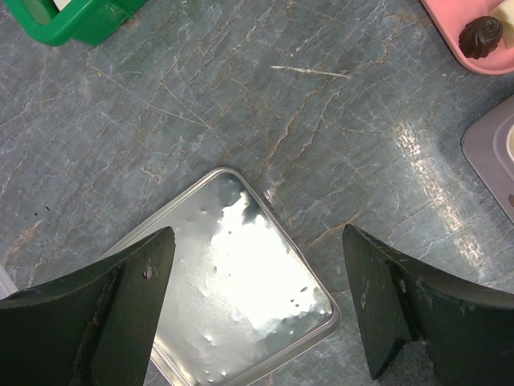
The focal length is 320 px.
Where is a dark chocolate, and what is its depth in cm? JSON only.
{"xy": [480, 36], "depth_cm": 23.3}
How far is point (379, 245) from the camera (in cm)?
11.5
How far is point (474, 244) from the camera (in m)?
0.27
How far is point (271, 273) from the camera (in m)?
0.29
